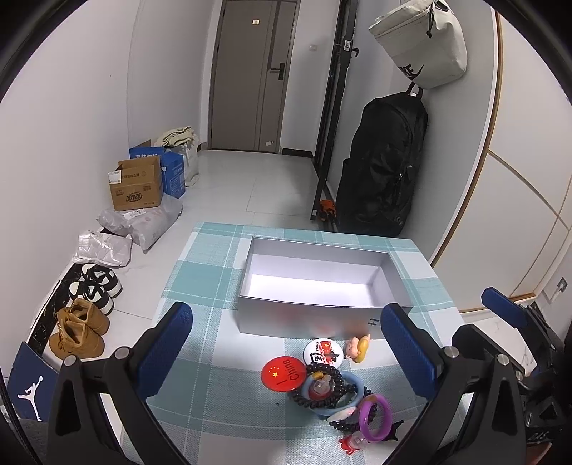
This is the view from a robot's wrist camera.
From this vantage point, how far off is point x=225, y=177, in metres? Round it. 1.68 m
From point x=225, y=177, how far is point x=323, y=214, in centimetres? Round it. 91 cm
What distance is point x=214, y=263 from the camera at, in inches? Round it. 12 in
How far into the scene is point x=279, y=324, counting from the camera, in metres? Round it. 0.21 m
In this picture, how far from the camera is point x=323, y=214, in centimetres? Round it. 123 cm
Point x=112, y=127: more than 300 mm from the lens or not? Yes
